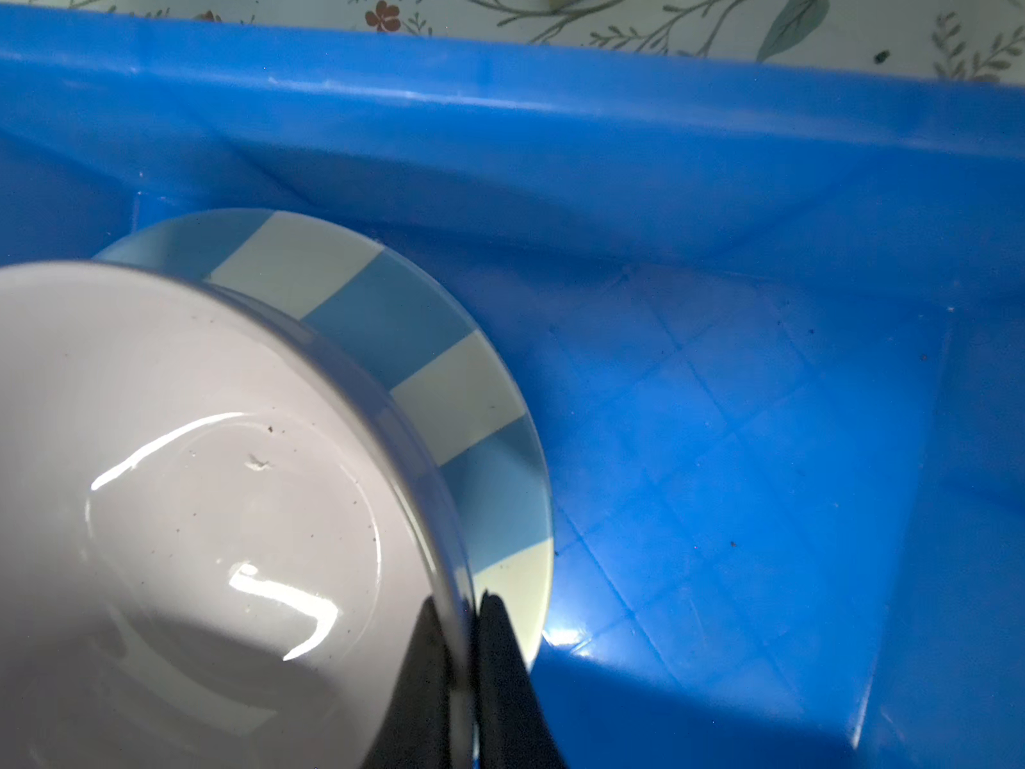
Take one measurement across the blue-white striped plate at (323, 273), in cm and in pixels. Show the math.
Actual size ~ 15.0 cm
Opposite edges: (205, 212), (552, 538)
Size in the image = sqrt((552 - 205)**2 + (538 - 212)**2) = 476 px
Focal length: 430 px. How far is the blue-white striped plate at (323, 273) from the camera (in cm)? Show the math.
Distance from the camera = focal length * actual size / size in the image = 430 * 15.0 / 476 = 13.6 cm
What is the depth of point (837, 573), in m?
0.17
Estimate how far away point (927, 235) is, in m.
0.10
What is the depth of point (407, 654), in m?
0.08
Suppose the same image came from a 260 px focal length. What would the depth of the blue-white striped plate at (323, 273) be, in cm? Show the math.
Distance from the camera = focal length * actual size / size in the image = 260 * 15.0 / 476 = 8.2 cm
